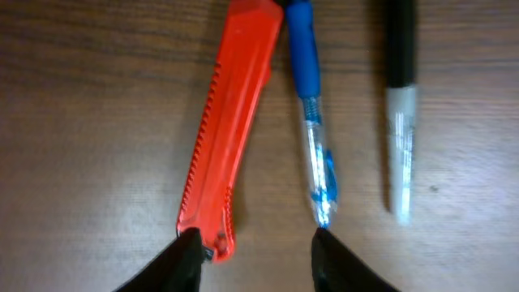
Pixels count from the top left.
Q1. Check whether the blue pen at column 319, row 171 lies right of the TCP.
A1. yep

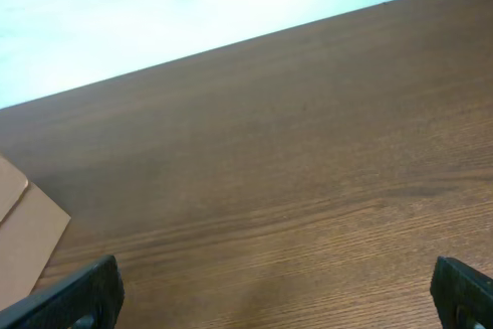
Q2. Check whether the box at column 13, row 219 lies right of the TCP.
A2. nope

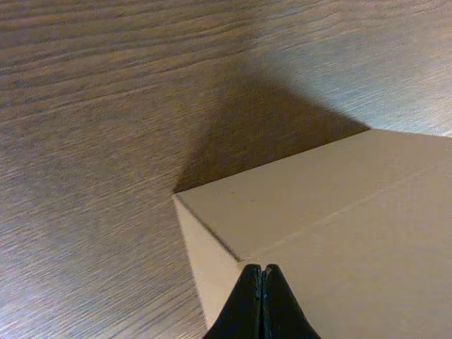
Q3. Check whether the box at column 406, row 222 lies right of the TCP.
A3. yep

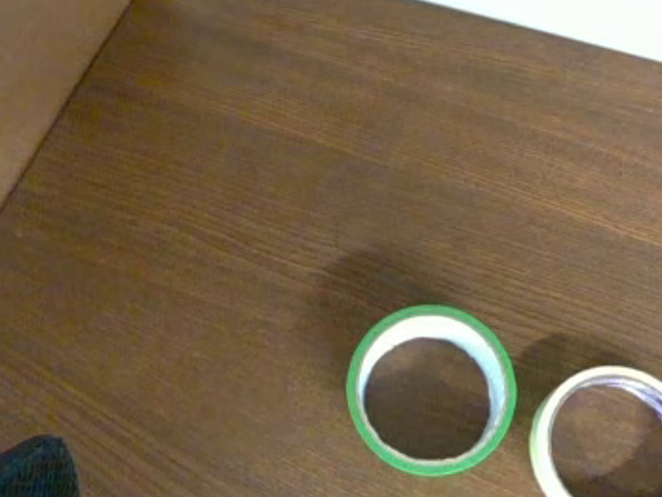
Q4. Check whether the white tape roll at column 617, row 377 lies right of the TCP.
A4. yep

